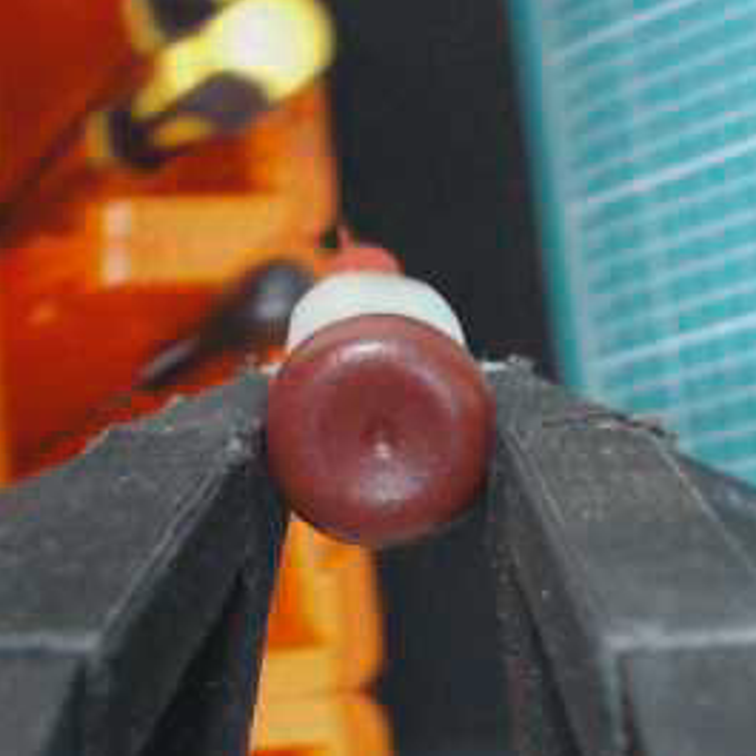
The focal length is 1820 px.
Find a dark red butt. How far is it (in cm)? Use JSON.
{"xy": [378, 432], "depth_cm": 13.9}
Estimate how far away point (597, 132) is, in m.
0.561
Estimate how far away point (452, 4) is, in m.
0.609
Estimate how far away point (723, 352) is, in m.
0.523
